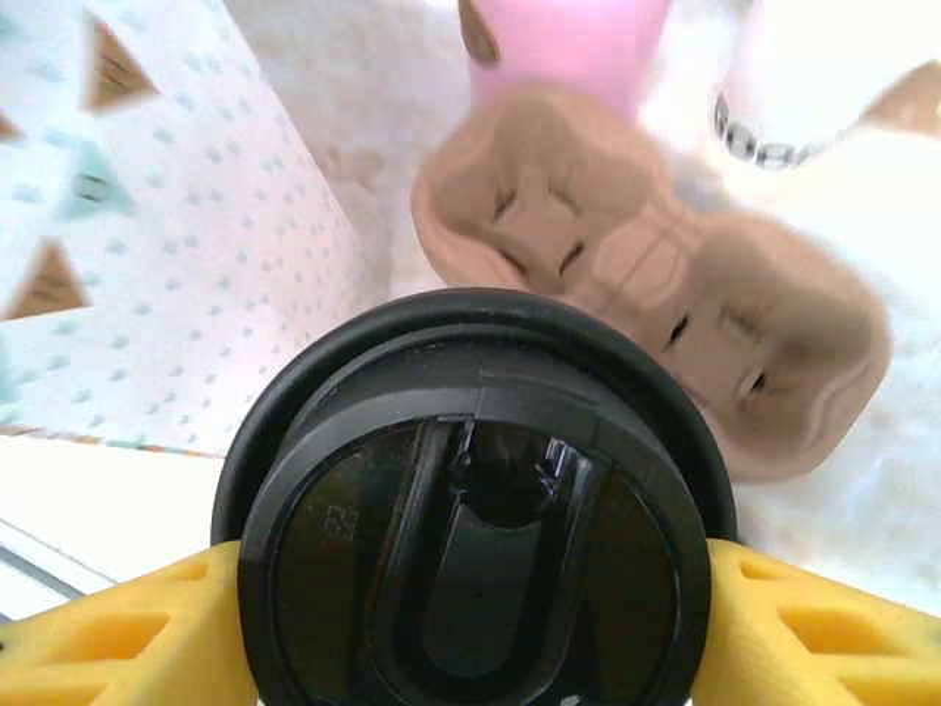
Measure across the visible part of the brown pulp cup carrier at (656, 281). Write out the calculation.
True span ≈ 21.2 cm
Edges: (449, 139), (856, 418)
Span in pixels = √((856 - 449)² + (418 - 139)²) = 493 px
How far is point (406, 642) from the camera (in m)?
0.081
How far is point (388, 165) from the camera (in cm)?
36.1
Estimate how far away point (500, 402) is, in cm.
7.3
